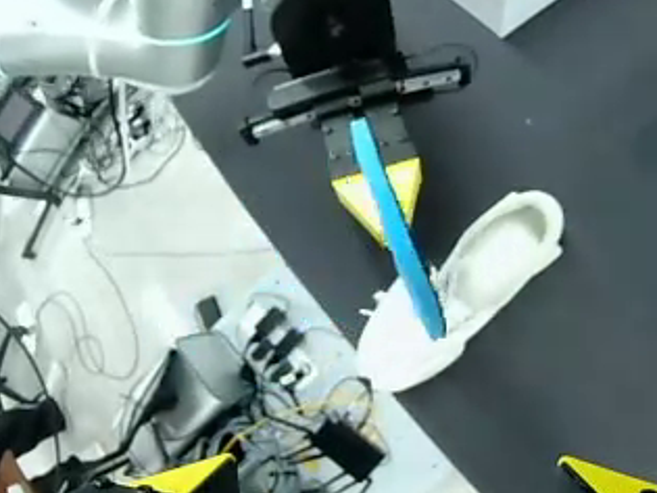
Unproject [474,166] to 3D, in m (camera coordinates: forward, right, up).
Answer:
(0.513, 0.174, 0.101)

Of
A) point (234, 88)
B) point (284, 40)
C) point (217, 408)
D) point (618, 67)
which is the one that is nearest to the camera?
point (284, 40)

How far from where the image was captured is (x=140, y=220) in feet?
5.297

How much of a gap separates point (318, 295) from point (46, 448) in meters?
2.039

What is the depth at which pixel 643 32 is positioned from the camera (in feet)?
1.478

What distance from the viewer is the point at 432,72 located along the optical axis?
0.255m

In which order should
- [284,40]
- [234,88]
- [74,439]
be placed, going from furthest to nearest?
[74,439] → [234,88] → [284,40]

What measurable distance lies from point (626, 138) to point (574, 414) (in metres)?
0.356

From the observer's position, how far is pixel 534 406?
0.463 meters

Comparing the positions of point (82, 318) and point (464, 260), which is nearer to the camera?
point (464, 260)

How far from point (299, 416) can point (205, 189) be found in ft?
2.742

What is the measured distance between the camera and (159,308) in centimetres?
155.0

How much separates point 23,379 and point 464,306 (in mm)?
2271

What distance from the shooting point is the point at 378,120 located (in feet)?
0.823

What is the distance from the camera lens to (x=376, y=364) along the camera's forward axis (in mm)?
475

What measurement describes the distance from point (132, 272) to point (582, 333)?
1.575 metres

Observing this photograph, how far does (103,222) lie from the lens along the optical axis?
1686mm

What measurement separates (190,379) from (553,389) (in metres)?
0.934

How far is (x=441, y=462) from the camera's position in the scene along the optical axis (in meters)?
1.102

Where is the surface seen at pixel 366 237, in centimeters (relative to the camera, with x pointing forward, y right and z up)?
(54.7, 4.6, 1.2)

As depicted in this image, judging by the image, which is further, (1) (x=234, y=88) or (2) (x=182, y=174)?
(2) (x=182, y=174)

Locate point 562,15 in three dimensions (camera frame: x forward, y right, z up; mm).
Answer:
(490, 301, 334)

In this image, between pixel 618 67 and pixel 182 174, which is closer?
pixel 618 67
